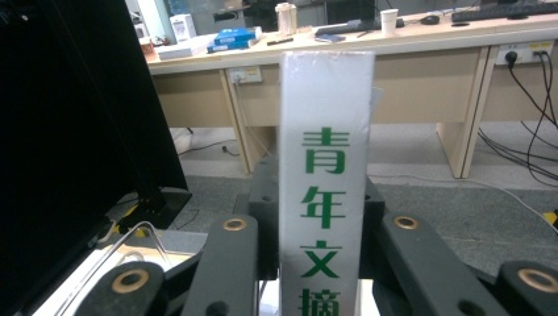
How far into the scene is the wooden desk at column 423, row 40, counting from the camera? roughly 116.9 cm
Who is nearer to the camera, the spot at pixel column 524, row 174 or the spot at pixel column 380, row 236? the spot at pixel column 380, row 236
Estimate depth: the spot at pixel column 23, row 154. roughly 108.2 cm
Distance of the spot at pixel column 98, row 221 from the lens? roughly 142.0 cm
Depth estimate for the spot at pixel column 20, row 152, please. roughly 107.2 cm
